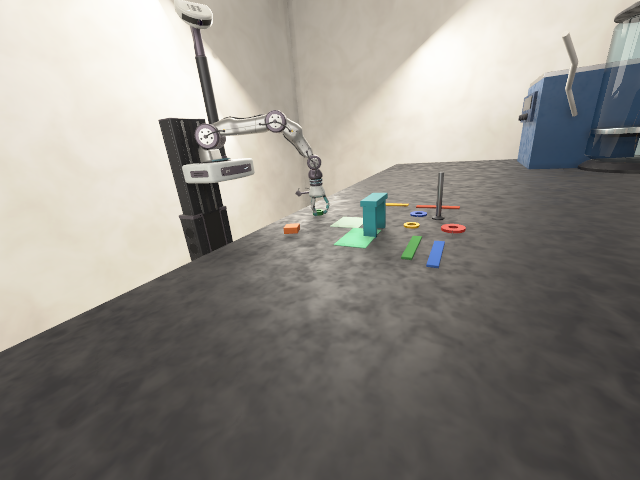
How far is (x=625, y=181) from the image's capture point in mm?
1387

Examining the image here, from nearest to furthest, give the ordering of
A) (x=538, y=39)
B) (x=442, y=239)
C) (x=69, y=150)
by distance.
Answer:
(x=442, y=239) → (x=69, y=150) → (x=538, y=39)

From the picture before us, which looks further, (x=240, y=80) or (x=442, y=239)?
(x=240, y=80)

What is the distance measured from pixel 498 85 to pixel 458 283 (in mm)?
3420

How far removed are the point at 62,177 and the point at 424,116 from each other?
3.633 m

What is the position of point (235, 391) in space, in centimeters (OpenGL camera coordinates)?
(-12.1, -21.7, -38.6)

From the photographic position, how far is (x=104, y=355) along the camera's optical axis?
1.578ft

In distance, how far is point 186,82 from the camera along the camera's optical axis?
253.5cm

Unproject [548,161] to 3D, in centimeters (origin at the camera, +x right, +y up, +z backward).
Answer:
(164.1, 56.4, -193.9)

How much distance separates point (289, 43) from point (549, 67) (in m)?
3.157

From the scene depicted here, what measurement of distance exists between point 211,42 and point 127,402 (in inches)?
131.52

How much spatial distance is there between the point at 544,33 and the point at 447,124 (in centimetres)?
111.9

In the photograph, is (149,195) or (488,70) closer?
(149,195)

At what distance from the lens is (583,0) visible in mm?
2506

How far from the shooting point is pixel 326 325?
19.96 inches

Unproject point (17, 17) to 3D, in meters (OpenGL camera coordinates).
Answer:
(-1.771, 1.303, -1.581)

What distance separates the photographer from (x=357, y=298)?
1.915ft

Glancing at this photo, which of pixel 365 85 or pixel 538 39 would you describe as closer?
pixel 538 39

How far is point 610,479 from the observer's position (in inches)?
10.11

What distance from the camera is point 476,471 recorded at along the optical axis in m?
0.272

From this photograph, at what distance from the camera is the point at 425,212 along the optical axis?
1.135 m

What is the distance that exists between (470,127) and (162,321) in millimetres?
3737

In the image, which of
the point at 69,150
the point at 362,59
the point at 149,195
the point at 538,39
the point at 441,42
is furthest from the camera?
the point at 362,59
